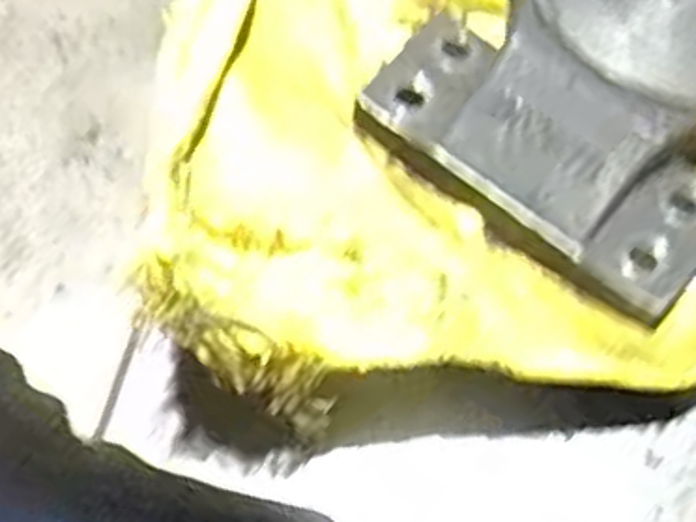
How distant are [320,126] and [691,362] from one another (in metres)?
0.166

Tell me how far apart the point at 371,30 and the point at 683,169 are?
0.458 feet

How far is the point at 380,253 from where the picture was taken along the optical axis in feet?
1.325

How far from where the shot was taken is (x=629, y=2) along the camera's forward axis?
45.8 cm

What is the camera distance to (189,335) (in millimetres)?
361

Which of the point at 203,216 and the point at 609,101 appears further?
the point at 609,101

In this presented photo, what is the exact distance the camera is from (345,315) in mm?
390

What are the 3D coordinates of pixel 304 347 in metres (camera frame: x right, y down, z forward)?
(-0.015, 0.028, 0.383)

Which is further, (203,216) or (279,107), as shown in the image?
(279,107)

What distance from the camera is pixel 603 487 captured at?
1.453 feet

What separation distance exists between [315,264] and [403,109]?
9.9 cm

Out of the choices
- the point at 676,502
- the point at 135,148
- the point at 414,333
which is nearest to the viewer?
the point at 414,333

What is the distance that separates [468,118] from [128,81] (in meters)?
0.935

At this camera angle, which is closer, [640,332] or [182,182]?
[182,182]

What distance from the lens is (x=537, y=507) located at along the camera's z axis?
443 millimetres

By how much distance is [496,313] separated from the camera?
410 mm

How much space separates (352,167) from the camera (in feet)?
1.464

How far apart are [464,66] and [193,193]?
140 mm

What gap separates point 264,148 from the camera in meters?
0.433

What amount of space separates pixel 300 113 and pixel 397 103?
0.134 feet

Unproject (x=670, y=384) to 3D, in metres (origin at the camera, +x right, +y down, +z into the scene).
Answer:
(0.115, 0.044, 0.419)

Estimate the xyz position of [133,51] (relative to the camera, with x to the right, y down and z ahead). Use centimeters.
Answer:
(-25.4, -24.8, 136.6)

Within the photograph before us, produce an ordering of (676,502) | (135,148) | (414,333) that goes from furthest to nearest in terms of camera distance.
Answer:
1. (135,148)
2. (676,502)
3. (414,333)
